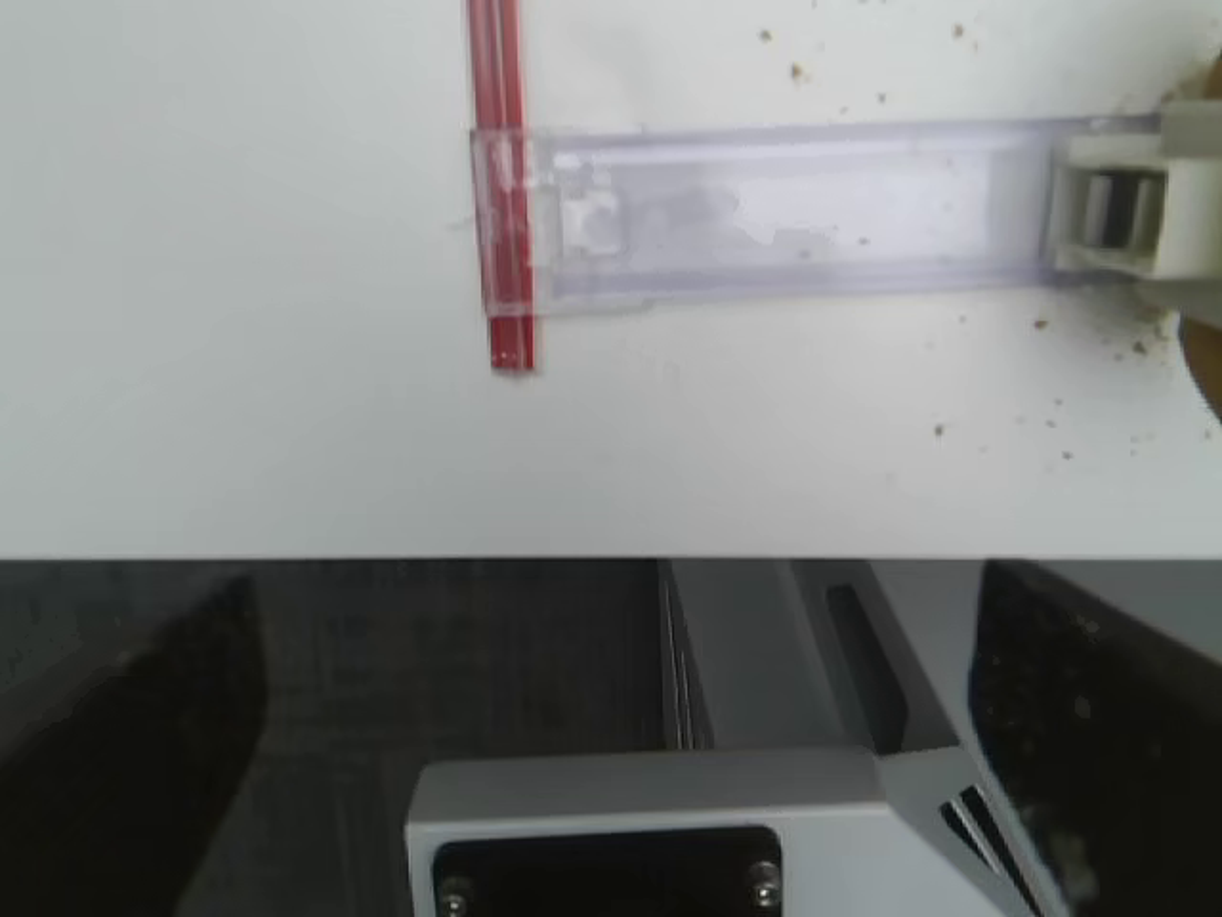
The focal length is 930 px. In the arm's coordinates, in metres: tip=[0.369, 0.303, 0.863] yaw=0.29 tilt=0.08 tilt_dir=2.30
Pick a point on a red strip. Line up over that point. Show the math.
Red strip: pixel (520, 285)
Spot straight below the gripper: (628, 403)
Gap right in the picture ≈ -0.025 m
Gap up in the picture ≈ 0.027 m
Picture right, in the arm's axes = (cos(yaw), sin(yaw)) = (cos(0.29), sin(0.29)) = (0.958, 0.286)
Picture up, in the arm's axes = (-sin(yaw), cos(yaw)) = (-0.286, 0.958)
Move = gap right * picture right + gap up * picture up = -0.025 * (0.958, 0.286) + 0.027 * (-0.286, 0.958) = (-0.032, 0.019) m
Target = tip + move = (0.369, 0.303) + (-0.032, 0.019) = (0.337, 0.322) m
Length of the move = sqrt((-0.032)^2 + 0.019^2) = 0.037 m
Already lined up (within 0.02 m)? 0.037 >= 0.02, so no
